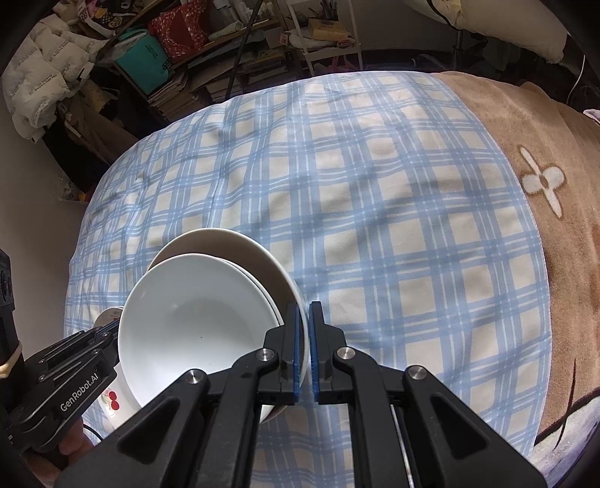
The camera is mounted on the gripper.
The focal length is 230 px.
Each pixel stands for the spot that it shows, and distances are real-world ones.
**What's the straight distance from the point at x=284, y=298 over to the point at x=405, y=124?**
~22.8 cm

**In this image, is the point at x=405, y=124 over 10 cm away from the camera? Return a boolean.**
True

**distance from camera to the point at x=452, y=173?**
~17.8 cm

